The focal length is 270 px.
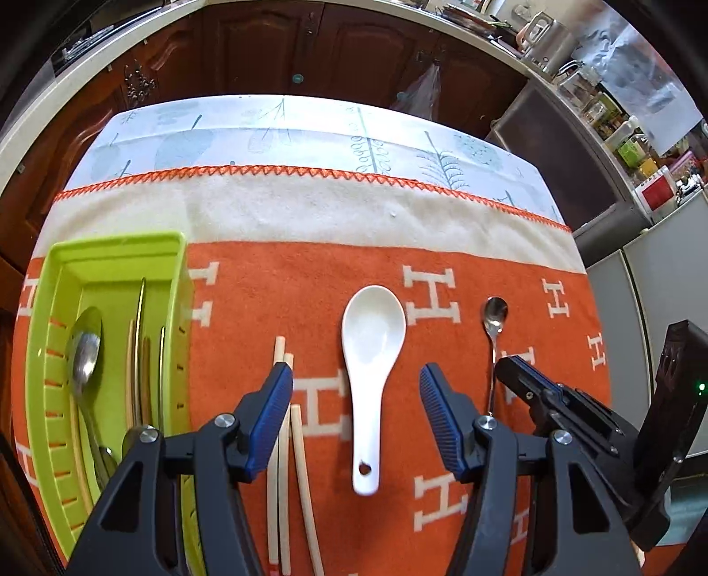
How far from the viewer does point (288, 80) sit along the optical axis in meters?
0.655

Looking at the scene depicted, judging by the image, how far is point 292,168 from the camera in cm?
20.4

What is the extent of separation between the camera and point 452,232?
224 millimetres

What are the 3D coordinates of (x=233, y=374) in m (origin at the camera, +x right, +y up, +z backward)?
(-0.069, -0.043, -0.145)

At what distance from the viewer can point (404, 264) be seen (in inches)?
7.81

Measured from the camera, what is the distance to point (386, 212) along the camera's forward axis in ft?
0.693

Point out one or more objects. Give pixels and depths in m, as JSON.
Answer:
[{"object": "green tray", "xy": [177, 283], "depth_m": 0.110}, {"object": "pale patterned cloth", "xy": [310, 133], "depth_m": 0.233}, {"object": "white ceramic spoon", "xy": [371, 355], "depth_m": 0.162}]

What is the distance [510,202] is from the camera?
282 millimetres

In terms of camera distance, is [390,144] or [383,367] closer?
[383,367]

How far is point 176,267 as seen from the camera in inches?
4.38

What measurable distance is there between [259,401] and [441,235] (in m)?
0.194

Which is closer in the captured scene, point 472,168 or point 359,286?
point 359,286

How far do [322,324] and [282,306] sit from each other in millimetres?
27

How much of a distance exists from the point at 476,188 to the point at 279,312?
0.251 meters

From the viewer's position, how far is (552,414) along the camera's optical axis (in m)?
0.108

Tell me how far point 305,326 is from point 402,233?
0.348 feet

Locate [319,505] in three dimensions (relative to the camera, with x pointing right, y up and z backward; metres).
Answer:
(-0.020, -0.123, -0.129)

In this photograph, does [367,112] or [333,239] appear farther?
[367,112]
